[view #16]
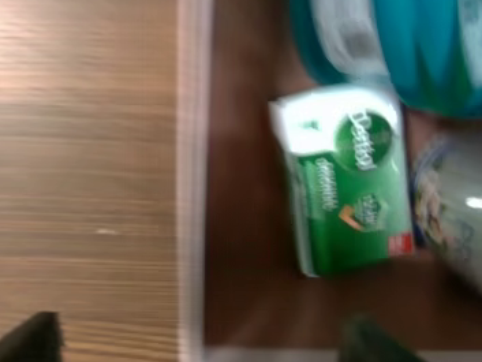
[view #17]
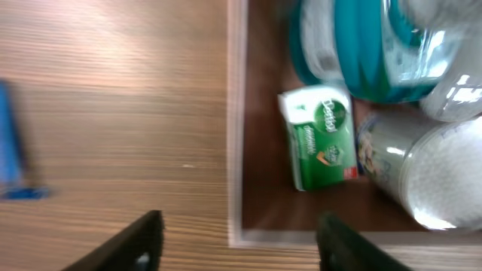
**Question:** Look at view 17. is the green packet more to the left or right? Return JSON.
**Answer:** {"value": "right"}

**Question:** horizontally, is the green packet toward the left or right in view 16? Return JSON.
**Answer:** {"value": "right"}

